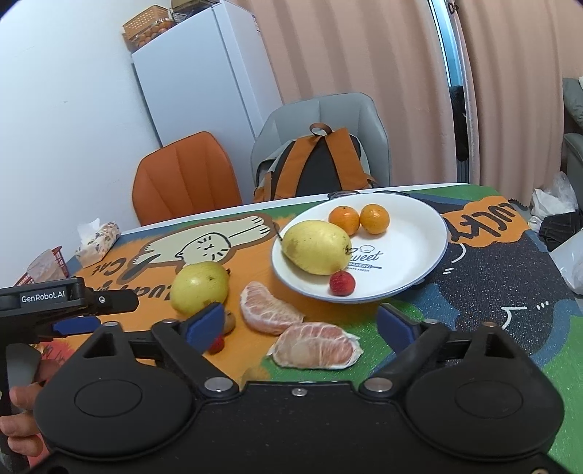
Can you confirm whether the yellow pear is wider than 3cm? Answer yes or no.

Yes

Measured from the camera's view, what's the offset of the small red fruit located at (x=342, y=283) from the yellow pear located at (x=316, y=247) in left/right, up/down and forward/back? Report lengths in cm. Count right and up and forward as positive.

(2.6, -3.6, -1.1)

